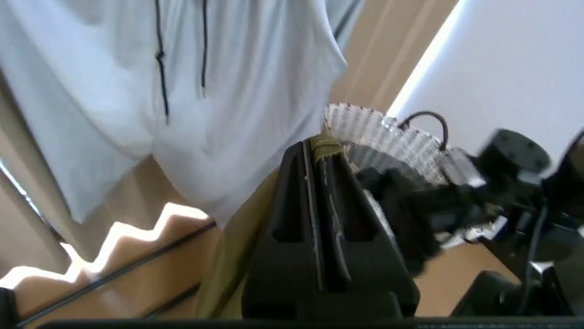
Q: is point [160, 184] nearer to camera compared to point [130, 122]
A: No.
Q: is point [78, 122] nearer to camera compared to point [260, 53]
A: No.
Q: is point [97, 198] nearer to camera compared to point [461, 74]
A: Yes.
Q: Depth estimate for point [398, 145], please. In centimetres, please.
A: The distance between the lens and point [398, 145] is 102 centimeters.
Q: Please give distance of point [260, 53] from point [130, 122]. In centimetres, please.
A: The distance of point [260, 53] from point [130, 122] is about 25 centimeters.
